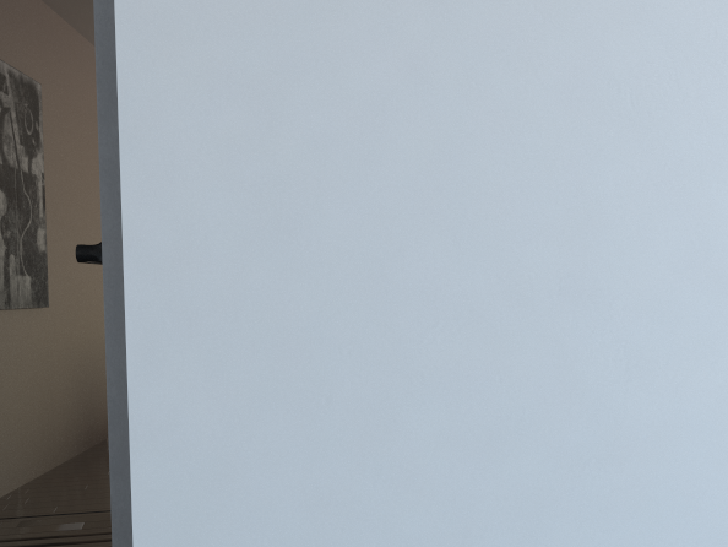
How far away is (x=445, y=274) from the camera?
1.00 meters

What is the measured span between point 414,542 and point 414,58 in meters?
0.45

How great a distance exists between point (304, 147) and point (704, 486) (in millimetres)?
492

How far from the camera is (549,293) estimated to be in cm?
100

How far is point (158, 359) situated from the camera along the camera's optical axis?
100 cm

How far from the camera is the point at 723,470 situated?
39.3 inches

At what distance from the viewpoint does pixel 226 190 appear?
1005 mm

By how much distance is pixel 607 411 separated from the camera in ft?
3.28

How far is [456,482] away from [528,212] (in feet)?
0.86

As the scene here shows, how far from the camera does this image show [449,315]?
39.5 inches

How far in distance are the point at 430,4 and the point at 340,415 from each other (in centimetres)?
39

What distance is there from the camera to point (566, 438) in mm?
999

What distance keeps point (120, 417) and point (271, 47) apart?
0.77 metres

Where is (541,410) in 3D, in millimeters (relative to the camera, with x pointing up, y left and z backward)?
(-128, -166, -1000)

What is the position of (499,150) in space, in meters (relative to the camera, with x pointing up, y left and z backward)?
(0.12, -0.13, -1.01)

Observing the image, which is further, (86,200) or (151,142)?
(86,200)

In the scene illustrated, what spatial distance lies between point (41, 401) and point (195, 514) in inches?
194

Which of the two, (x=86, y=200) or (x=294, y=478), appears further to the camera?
(x=86, y=200)

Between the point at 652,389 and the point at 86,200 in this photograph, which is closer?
the point at 652,389

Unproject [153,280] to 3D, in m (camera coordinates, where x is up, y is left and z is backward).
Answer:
(-0.01, 0.19, -1.00)

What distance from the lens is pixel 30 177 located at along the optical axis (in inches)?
218
